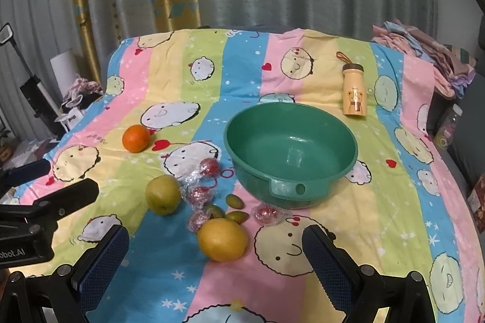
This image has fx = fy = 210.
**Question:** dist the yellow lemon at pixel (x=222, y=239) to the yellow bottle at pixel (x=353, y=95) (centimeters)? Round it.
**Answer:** Around 47 centimetres

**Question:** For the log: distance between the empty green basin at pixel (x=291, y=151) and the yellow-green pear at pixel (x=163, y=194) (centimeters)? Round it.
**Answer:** Around 24 centimetres

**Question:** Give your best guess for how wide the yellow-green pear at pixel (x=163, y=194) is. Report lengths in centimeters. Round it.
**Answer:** Around 5 centimetres

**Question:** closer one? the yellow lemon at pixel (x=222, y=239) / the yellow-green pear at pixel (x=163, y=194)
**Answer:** The yellow lemon

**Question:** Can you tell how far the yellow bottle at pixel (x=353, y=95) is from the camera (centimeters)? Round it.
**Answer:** Around 41 centimetres

